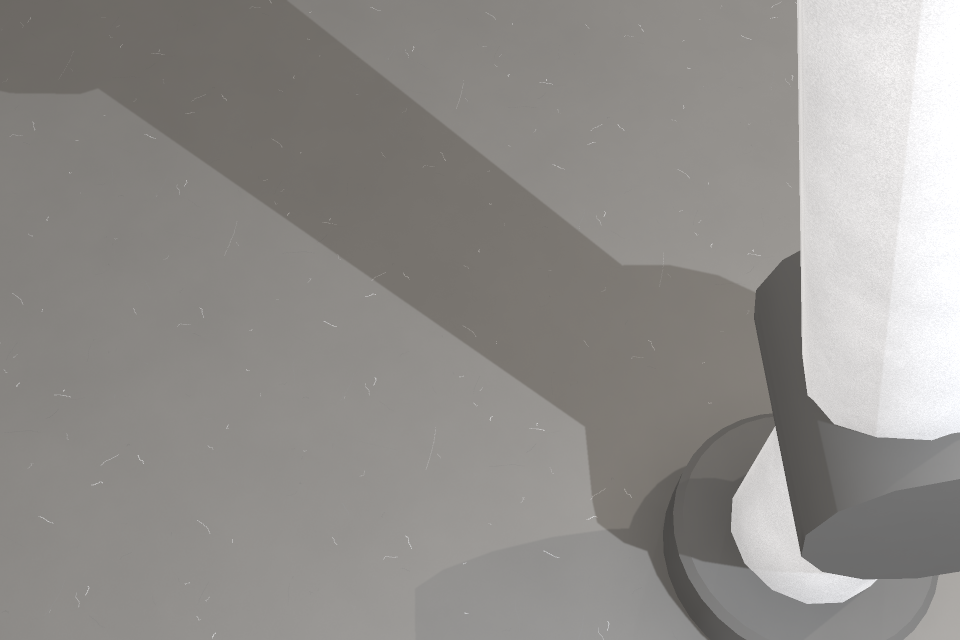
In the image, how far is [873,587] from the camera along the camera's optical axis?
1.806ft

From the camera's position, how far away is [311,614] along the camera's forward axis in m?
0.56

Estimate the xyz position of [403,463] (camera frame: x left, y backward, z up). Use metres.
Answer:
(0.040, -0.610, -0.076)

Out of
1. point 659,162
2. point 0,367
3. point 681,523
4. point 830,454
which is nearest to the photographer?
point 830,454

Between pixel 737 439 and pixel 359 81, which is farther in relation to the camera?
pixel 359 81

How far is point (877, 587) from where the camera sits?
0.55 m

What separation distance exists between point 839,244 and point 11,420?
1.503 ft

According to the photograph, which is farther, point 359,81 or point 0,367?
point 359,81

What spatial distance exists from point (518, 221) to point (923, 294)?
1.296 ft

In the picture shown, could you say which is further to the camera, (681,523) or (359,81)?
(359,81)

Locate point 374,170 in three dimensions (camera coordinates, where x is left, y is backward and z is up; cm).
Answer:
(6.5, -71.5, 9.3)

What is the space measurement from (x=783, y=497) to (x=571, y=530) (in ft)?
0.44

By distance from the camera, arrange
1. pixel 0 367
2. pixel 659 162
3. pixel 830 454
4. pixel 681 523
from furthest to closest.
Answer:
pixel 659 162 → pixel 0 367 → pixel 681 523 → pixel 830 454

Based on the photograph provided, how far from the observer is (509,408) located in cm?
63.1

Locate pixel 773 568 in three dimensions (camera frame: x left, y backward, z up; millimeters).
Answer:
(-136, -534, -115)

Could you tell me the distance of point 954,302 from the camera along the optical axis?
1.055 feet

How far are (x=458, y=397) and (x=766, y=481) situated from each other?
188 mm

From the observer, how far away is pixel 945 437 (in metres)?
0.40

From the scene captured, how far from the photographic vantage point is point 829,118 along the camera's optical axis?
28.8 cm

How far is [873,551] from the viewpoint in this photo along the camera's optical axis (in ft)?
1.45

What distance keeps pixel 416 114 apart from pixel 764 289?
0.33 m

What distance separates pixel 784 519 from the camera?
1.645 ft

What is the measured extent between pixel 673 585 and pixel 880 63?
0.37 m
